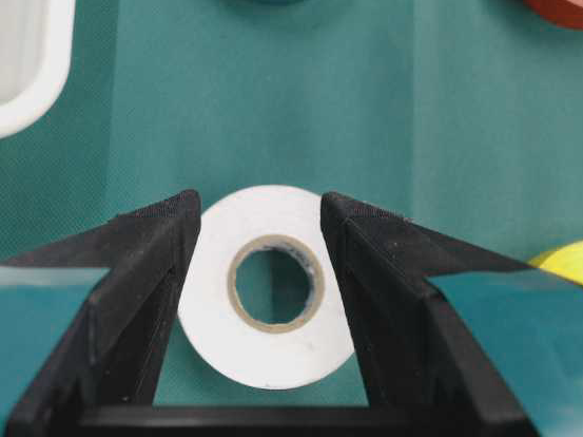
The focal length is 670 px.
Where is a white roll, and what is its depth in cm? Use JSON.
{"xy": [266, 217], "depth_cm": 26.0}
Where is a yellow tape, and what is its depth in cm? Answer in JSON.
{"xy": [567, 262], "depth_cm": 26.5}
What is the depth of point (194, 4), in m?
0.300
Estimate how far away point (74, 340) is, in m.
0.082
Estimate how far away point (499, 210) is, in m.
0.287
